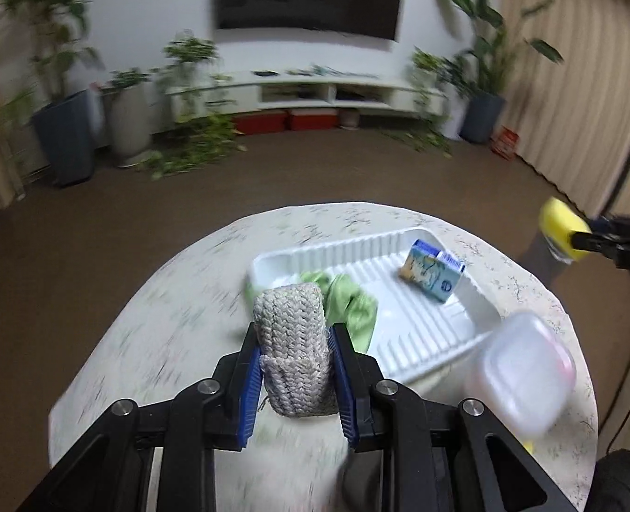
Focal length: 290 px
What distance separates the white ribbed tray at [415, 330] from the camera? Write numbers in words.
thirty-two centimetres
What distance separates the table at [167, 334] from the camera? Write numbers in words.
twenty-eight centimetres
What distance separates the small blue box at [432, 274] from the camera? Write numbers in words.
thirty-five centimetres
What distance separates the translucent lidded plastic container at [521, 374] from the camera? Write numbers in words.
sixteen centimetres
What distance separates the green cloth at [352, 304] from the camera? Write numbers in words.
twenty-seven centimetres
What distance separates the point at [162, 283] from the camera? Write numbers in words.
thirty-three centimetres
